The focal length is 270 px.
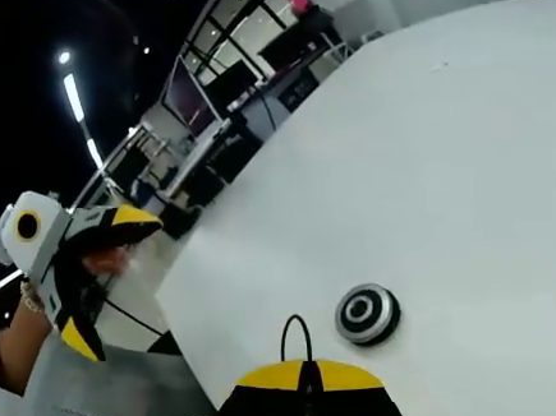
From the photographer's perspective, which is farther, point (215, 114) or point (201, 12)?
point (201, 12)

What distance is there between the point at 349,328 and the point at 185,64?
0.726m

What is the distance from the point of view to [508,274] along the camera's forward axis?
4.56 inches

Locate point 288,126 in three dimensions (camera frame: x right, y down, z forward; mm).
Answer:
(24, -215, 695)

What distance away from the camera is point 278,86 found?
2029 mm

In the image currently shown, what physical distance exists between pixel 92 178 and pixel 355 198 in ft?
19.314

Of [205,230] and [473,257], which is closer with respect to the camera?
[473,257]

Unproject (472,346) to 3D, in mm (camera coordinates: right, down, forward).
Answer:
(106, 76, 106)

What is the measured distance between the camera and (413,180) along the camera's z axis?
235mm

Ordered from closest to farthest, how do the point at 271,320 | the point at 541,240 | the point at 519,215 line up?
the point at 541,240, the point at 519,215, the point at 271,320

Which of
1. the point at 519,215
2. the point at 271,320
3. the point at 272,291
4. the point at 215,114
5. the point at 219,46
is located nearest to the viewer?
the point at 519,215

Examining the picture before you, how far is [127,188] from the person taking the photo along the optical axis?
325.7cm

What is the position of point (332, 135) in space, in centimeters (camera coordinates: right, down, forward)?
(9.1, -12.4, 44.4)

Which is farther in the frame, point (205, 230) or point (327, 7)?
point (327, 7)

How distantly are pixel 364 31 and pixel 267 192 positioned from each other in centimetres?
216.6

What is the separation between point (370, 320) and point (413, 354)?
0.036 meters

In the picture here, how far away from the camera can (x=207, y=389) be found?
8.97 inches

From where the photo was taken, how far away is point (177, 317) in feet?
1.277

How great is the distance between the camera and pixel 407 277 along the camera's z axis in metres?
0.172

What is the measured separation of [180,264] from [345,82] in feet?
1.997

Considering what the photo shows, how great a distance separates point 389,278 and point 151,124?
5969 millimetres

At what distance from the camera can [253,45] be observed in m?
3.544

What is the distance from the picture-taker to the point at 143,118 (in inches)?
196.40
